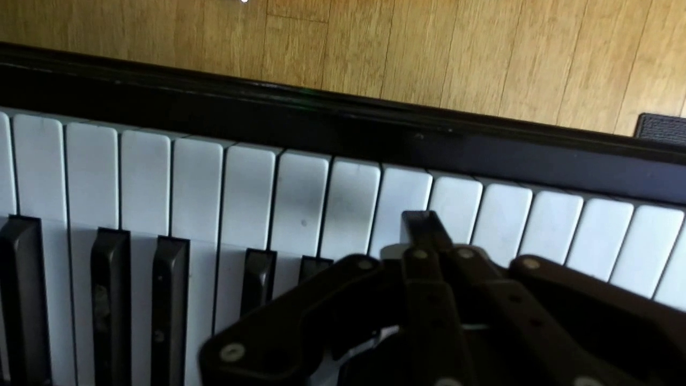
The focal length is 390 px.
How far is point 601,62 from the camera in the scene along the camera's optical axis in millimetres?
854

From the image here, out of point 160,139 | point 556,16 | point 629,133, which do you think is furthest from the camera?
point 629,133

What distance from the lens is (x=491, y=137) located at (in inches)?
7.45

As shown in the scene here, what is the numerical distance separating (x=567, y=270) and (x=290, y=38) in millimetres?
851

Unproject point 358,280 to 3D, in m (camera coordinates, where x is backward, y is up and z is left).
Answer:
(-0.112, -0.024, -0.004)

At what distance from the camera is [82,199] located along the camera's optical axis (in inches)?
7.19

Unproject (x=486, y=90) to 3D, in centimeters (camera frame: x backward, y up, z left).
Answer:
(-87.3, 23.1, -31.1)

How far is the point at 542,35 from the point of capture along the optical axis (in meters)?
0.844

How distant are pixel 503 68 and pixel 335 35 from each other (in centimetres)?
37.5

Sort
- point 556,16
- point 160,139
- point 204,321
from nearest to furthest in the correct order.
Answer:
point 160,139, point 204,321, point 556,16

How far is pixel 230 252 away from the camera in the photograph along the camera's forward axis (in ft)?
0.618

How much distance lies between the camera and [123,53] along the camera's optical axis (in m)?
0.897

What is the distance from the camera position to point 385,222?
0.183 meters

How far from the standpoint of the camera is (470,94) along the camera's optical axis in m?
0.876

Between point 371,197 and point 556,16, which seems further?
point 556,16

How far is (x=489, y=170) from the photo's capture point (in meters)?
0.192

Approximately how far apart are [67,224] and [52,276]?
30 mm

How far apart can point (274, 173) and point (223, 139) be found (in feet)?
0.114

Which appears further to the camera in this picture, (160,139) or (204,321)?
(204,321)

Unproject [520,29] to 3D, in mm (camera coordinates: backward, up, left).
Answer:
(-842, 353, -374)

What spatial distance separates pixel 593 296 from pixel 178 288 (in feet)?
0.552

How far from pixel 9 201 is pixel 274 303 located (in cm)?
16.2

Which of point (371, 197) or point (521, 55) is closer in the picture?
point (371, 197)
